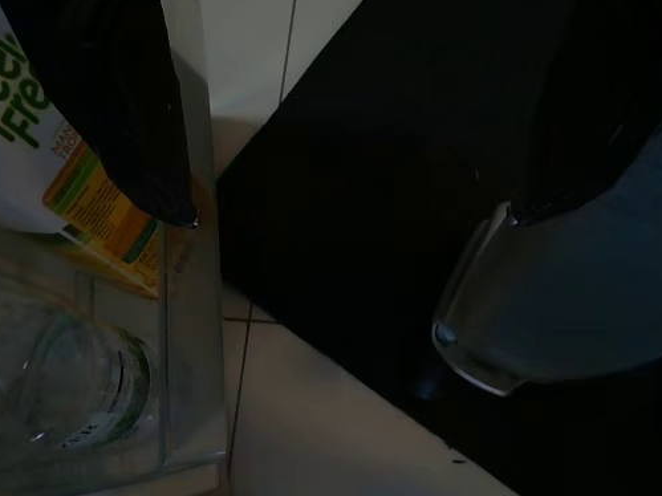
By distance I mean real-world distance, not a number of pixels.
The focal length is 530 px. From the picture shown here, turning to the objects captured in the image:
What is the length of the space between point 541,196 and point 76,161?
5.88 inches

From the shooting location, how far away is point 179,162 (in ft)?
0.331

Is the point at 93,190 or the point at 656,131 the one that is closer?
the point at 656,131

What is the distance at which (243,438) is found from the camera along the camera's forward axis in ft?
1.839

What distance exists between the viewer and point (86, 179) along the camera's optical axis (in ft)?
0.605

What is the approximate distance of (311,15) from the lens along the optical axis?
2.453 ft

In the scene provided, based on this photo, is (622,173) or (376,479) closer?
(622,173)

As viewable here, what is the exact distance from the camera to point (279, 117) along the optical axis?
2.295 feet

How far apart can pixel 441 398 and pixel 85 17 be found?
1.731 feet

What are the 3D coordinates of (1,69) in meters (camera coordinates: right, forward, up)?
(-0.095, 0.149, 0.051)

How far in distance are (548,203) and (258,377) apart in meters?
0.515

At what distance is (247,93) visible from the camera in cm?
72.6

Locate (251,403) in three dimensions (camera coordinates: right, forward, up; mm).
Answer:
(-89, 571, -174)

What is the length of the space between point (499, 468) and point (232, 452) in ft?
0.916

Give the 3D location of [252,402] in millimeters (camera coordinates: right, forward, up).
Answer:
(-88, 572, -172)

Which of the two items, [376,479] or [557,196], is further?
[376,479]

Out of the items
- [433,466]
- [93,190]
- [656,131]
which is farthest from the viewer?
[433,466]

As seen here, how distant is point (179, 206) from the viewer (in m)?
0.102

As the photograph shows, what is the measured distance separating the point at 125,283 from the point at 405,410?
1.291 feet

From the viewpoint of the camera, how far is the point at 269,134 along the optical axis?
2.269ft

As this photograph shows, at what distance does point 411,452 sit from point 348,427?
7.1cm

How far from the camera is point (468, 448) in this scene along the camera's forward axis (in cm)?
52.5

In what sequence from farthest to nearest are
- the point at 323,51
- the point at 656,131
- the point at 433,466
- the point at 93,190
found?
the point at 323,51 → the point at 433,466 → the point at 93,190 → the point at 656,131
